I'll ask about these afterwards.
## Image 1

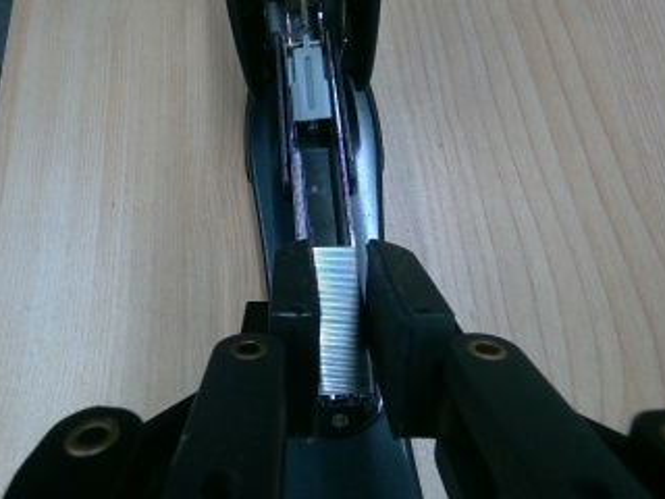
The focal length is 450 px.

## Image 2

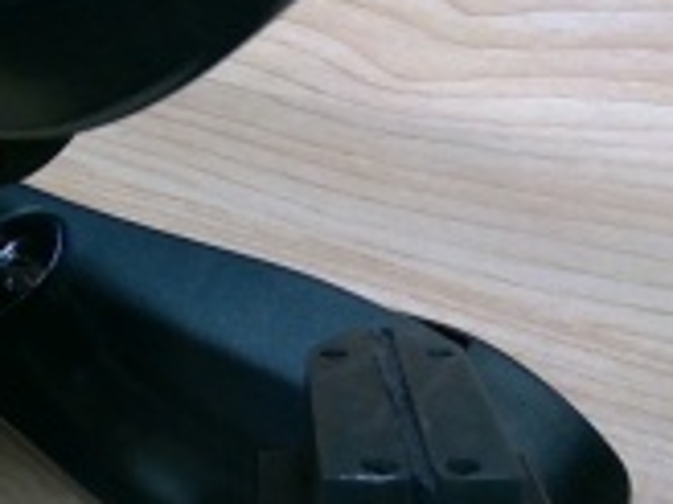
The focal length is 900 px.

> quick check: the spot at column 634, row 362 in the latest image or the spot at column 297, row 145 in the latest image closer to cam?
the spot at column 634, row 362 in the latest image
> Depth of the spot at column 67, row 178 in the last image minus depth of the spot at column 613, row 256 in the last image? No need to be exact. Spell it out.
two inches
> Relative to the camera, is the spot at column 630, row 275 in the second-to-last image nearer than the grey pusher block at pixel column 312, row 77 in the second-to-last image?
nope
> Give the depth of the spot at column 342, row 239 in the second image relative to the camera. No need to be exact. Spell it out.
seven inches
